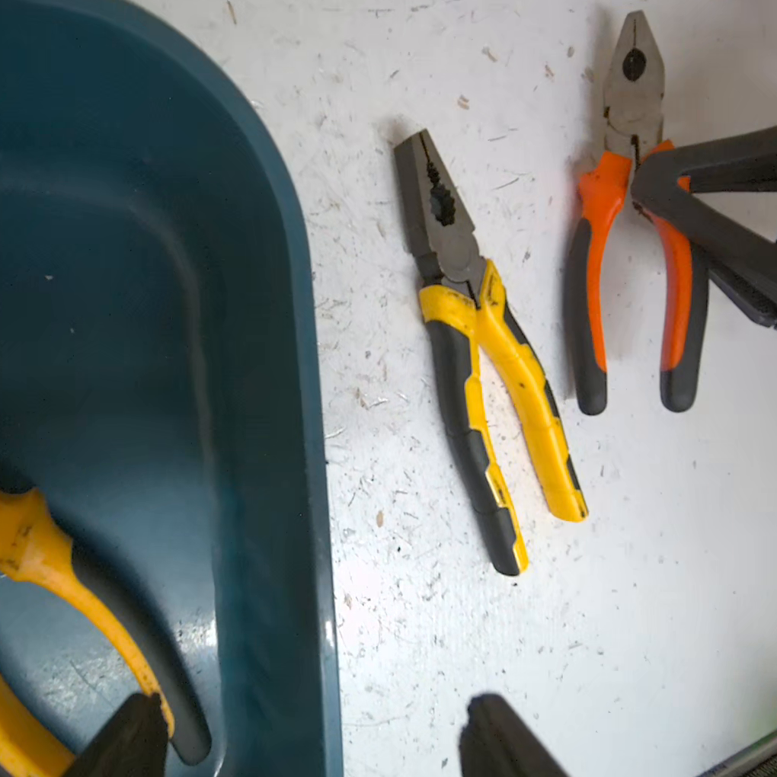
Say whether the arm needs to shift left or right to align with the shorter orange-and-black pliers seen at x=636, y=68.

Right.

How far should you strafe to line up with the yellow-handled pliers seen at x=464, y=294?

Right: 2.3 inches.

What's the forward offset of the yellow-handled pliers seen at x=464, y=294 from the fingertips along the tool axis?

5.5 inches.

How far ahead of the fingertips, in the direction they point, is the shorter orange-and-black pliers seen at x=636, y=68?

8.3 inches.

Which way, up or down in the wrist camera picture, should the jaws move so they point straight at the yellow-handled pliers seen at x=464, y=294?

Up.

